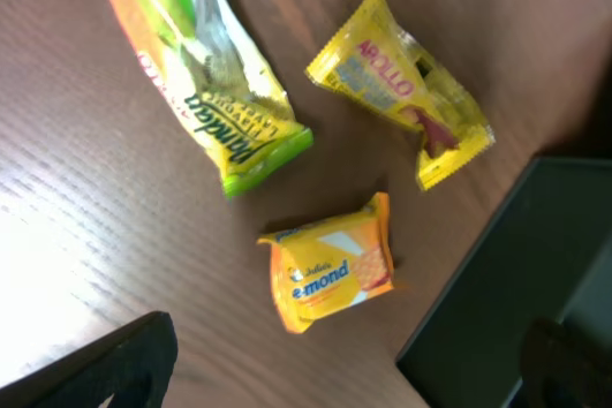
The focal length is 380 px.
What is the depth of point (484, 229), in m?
0.267
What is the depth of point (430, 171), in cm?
22.9
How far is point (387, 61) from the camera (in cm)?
18.7
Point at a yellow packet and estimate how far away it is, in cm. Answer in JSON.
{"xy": [331, 254], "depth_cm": 20.0}
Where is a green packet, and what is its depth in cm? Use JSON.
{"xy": [205, 66], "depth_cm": 16.0}
